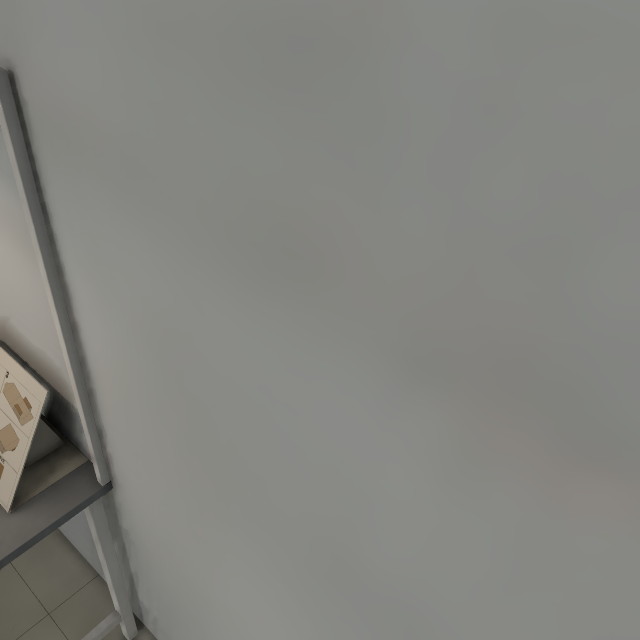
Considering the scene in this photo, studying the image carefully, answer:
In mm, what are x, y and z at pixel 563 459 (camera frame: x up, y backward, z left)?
(-111, -459, -193)

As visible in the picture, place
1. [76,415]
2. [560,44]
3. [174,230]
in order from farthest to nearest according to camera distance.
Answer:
1. [76,415]
2. [174,230]
3. [560,44]

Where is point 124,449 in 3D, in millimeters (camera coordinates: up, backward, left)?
(-263, -1173, 397)

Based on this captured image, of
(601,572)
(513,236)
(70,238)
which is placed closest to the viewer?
(513,236)

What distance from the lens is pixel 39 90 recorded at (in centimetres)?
74.0

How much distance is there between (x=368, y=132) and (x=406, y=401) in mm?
250

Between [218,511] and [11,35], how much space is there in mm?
765

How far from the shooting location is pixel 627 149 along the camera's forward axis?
33.0cm

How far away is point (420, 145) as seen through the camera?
1.364 ft

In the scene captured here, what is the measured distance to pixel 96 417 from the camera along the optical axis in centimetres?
119.8

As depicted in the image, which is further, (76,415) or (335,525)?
(76,415)

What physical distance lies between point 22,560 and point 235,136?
6.490 ft

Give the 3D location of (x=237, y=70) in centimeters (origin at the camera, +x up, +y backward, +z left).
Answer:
(21.6, -49.9, 7.1)

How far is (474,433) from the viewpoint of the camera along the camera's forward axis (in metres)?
0.510

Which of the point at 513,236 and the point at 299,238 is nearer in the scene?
the point at 513,236

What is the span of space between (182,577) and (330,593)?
602mm

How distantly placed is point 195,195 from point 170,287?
0.548ft

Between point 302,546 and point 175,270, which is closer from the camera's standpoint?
point 175,270

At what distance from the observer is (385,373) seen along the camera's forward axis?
1.807 feet

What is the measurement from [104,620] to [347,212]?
1.656 m

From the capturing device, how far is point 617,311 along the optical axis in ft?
1.234

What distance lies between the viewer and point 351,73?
1.398ft

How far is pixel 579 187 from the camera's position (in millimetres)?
356
